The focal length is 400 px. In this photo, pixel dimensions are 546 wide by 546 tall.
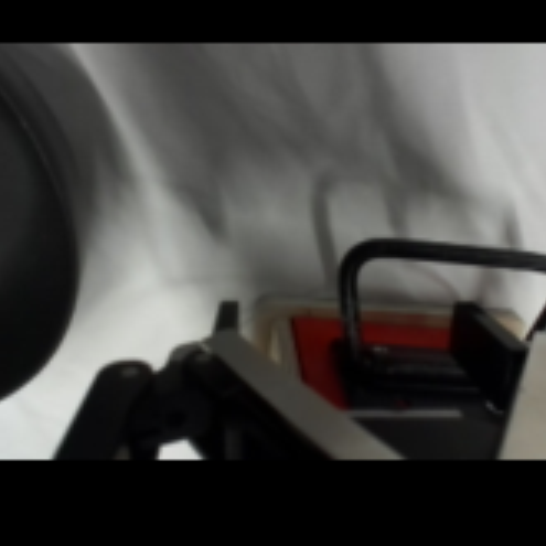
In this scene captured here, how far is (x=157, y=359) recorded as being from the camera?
23.3 centimetres

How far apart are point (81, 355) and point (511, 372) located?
0.212 m

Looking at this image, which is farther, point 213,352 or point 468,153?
point 468,153

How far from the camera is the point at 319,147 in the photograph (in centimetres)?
18.2

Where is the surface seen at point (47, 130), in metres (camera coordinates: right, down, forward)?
(-0.072, -0.045, 0.124)

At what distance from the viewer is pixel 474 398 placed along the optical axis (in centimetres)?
16.2

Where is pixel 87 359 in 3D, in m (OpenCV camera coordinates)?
(-0.107, 0.049, 0.231)

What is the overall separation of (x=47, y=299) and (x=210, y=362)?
106 millimetres

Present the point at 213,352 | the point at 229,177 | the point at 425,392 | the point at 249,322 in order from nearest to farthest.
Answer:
the point at 213,352
the point at 425,392
the point at 229,177
the point at 249,322

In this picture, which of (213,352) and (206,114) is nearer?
(213,352)

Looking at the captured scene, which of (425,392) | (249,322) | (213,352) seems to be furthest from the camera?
(249,322)

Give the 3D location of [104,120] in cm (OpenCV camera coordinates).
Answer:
(-7.4, -6.7, 17.1)

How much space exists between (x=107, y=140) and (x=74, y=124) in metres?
0.015

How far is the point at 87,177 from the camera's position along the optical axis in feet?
0.596

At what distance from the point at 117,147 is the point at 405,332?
166 millimetres

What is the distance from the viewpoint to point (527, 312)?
0.760 feet

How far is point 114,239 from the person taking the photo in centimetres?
19.7

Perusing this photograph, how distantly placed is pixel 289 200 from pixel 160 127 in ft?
0.222

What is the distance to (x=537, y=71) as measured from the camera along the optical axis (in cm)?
17.3

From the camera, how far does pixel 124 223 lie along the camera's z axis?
0.193 m

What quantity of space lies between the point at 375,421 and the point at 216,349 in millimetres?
42

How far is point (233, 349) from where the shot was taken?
103mm

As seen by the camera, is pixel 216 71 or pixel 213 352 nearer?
pixel 213 352
